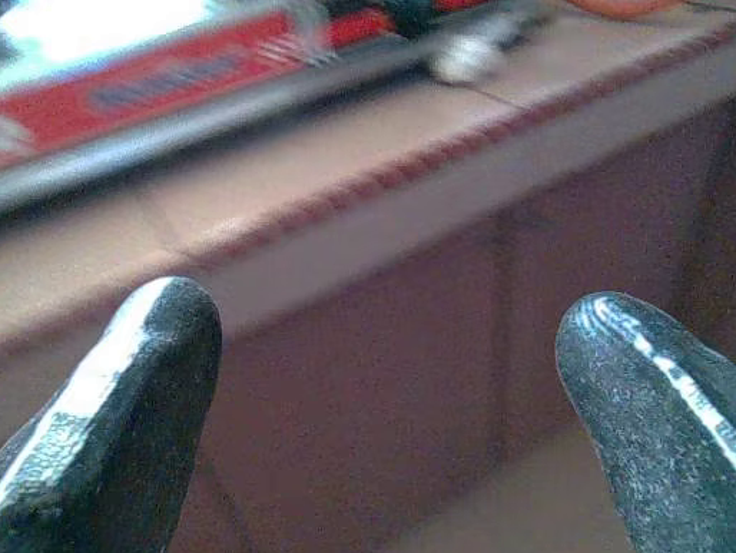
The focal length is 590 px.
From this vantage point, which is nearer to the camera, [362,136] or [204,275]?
[204,275]

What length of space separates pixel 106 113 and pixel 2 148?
2.56 inches

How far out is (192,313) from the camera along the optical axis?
0.294 feet

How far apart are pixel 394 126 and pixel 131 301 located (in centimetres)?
35.4

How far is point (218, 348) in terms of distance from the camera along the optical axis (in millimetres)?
99

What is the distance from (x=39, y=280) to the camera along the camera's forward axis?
314mm

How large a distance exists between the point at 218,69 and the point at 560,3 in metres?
0.362

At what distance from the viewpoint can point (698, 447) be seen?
0.213ft

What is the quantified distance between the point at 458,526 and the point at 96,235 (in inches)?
27.33

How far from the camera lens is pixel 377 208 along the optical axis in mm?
384

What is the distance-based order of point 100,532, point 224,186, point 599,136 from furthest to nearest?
point 599,136, point 224,186, point 100,532

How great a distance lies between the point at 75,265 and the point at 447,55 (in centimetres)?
32.5

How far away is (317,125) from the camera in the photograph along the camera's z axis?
432 millimetres

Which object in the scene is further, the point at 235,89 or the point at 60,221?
the point at 235,89

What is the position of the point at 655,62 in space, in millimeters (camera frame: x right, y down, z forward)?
(237, -177, 484)

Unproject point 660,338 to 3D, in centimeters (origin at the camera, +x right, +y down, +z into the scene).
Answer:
(3.9, 0.8, 7.8)

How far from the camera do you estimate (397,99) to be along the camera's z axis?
45.4 centimetres

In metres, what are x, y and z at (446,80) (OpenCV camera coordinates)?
(0.064, -0.159, 0.476)

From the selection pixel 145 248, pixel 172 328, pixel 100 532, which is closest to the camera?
pixel 100 532

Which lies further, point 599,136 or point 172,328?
point 599,136

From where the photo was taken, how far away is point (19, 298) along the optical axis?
11.93 inches

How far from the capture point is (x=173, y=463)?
7.8 cm

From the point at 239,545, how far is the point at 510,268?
1.351 feet
